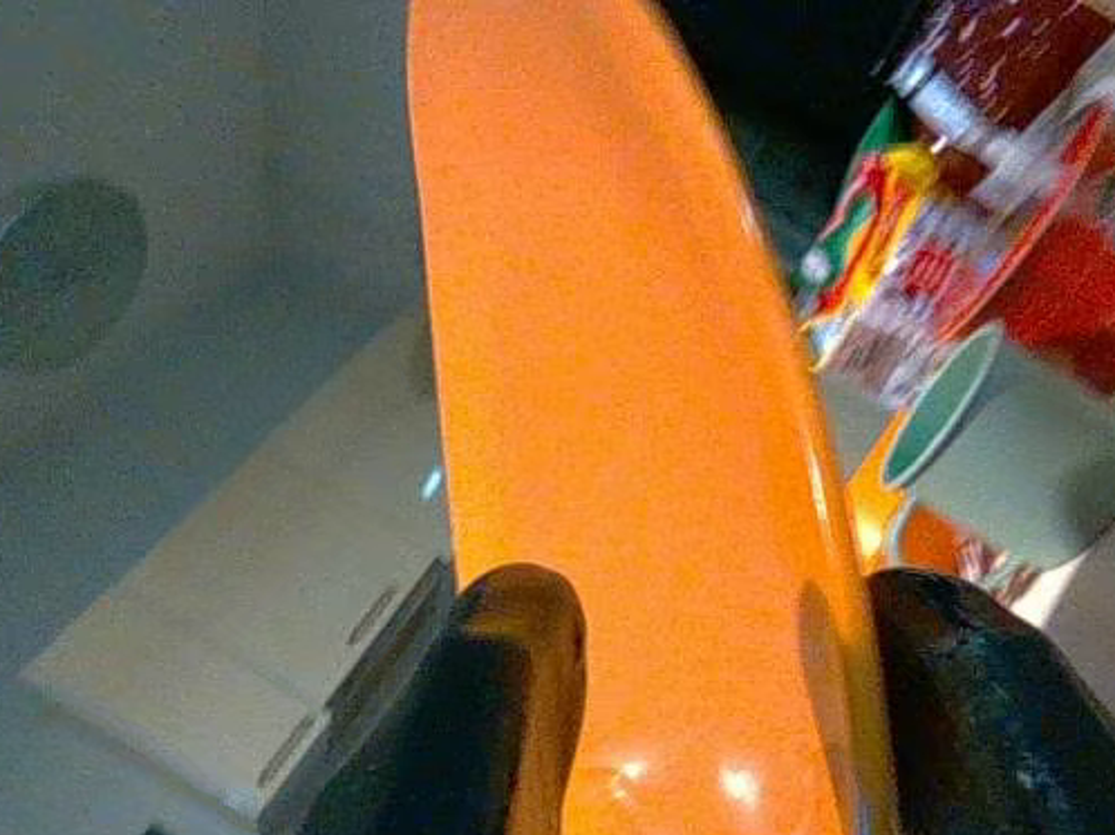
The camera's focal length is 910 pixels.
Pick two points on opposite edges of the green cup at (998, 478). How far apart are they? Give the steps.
Physical span ≈ 9.8 cm
Edge pixels: (910, 418), (1091, 542)
Span in pixels = √((1091 − 910)² + (542 − 418)²) = 219 px
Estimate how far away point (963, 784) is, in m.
0.067
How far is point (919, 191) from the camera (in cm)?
53.2
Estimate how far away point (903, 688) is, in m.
0.078
